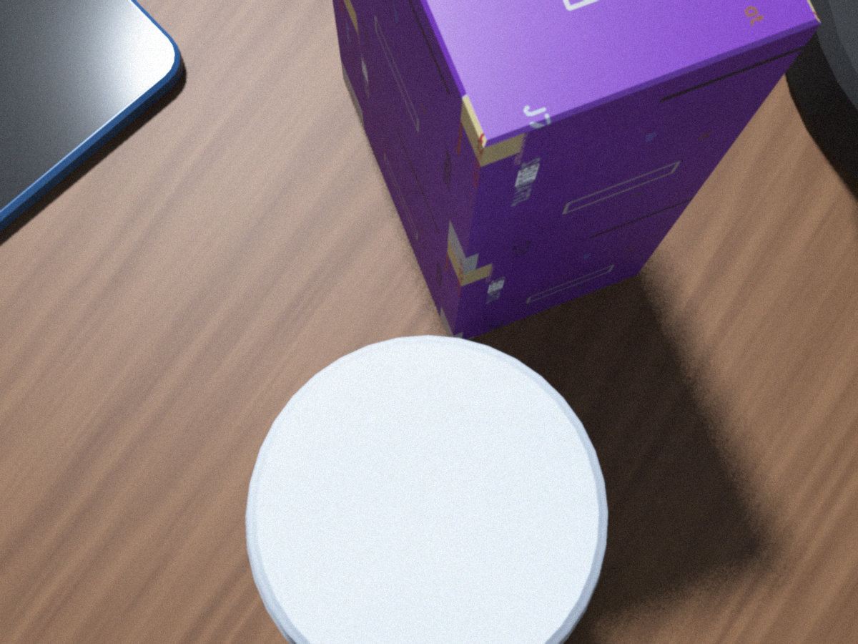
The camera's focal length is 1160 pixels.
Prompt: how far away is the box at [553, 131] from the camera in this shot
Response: Somewhere near 7.6 inches.

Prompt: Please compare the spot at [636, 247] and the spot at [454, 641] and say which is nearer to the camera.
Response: It's the spot at [454, 641].

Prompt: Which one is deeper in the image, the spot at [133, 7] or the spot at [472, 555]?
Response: the spot at [133, 7]

